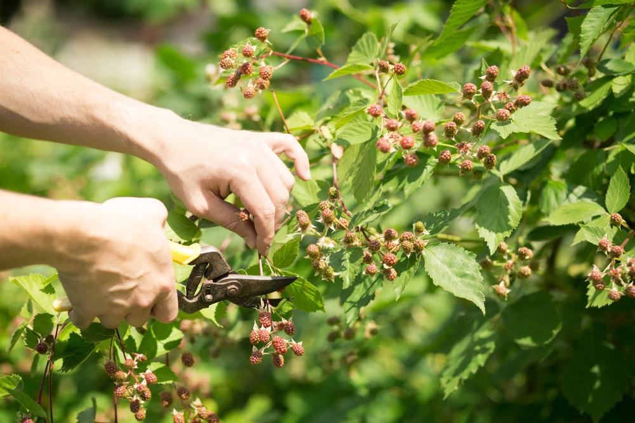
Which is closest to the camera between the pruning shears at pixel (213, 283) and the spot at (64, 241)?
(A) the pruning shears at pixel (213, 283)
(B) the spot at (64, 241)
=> B
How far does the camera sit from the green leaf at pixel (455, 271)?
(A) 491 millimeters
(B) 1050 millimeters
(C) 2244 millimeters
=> A
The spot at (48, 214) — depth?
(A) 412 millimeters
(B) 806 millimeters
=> A
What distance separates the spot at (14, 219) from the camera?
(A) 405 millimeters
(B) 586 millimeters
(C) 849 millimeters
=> A
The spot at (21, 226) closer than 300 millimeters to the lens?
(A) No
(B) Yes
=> A
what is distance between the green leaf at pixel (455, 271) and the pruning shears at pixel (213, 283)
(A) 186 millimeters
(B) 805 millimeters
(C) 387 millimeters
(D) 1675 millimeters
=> A
